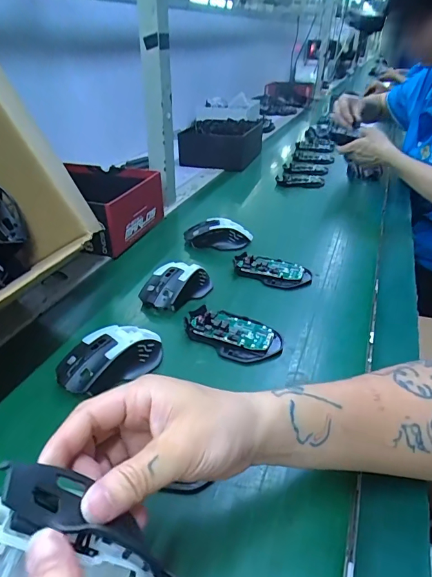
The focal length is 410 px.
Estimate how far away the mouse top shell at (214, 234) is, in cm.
68.6
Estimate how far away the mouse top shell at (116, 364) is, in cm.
42.7
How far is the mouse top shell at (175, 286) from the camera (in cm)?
55.1
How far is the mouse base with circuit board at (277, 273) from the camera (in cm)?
59.8
